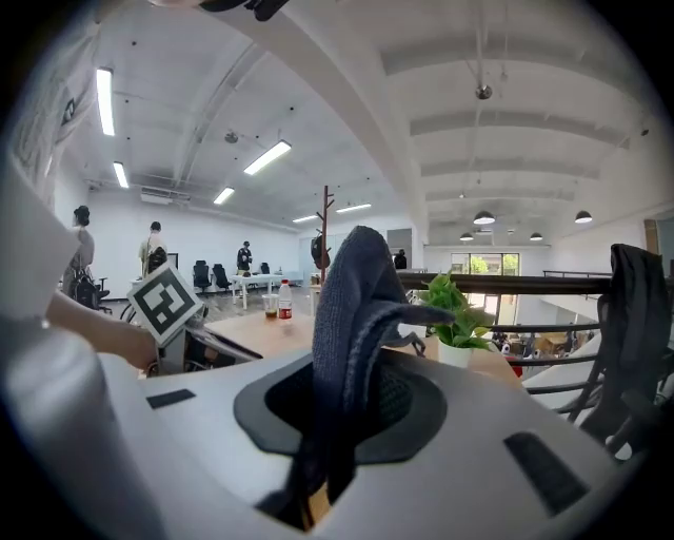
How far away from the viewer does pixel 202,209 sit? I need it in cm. 405.1 centimetres
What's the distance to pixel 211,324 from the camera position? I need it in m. 0.614 metres
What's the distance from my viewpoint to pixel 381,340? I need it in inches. 3.1 inches
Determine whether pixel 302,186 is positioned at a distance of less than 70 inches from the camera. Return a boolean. False
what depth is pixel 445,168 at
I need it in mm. 3159 millimetres
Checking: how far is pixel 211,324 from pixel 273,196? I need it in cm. 541.6 centimetres
